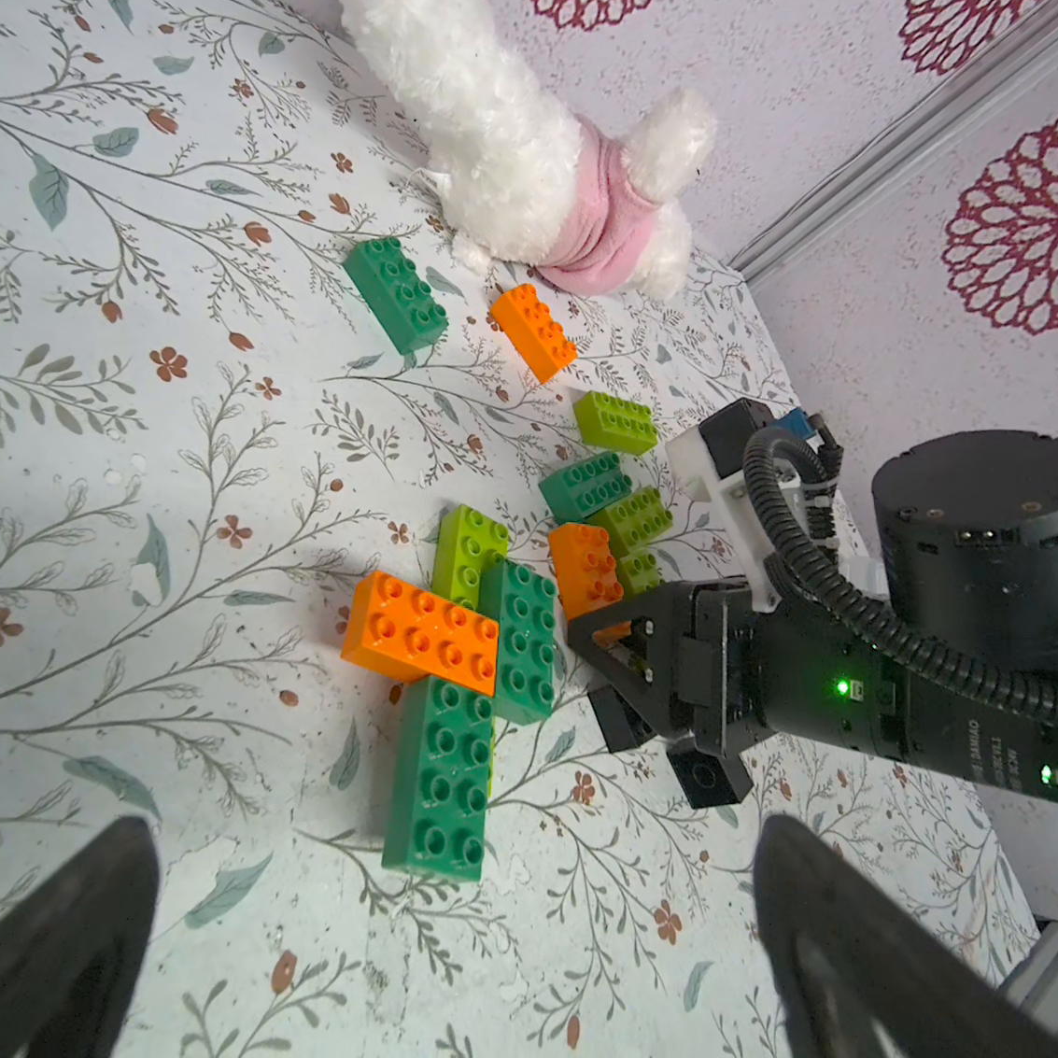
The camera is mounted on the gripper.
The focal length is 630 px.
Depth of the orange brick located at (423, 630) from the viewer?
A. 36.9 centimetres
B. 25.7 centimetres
B.
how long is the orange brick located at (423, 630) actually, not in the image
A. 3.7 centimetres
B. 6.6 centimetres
B.
